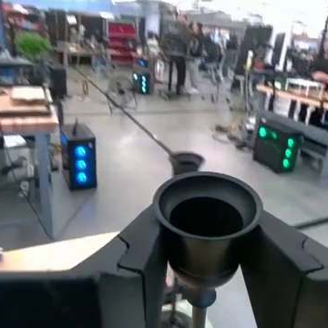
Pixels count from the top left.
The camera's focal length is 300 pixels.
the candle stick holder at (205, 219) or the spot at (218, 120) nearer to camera the candle stick holder at (205, 219)
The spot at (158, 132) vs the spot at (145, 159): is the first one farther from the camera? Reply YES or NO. YES
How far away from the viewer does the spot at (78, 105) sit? ~5.38 m
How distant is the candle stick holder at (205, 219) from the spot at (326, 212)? ~2.77 m
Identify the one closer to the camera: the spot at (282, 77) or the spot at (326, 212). the spot at (326, 212)
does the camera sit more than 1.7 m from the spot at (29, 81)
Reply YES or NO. YES
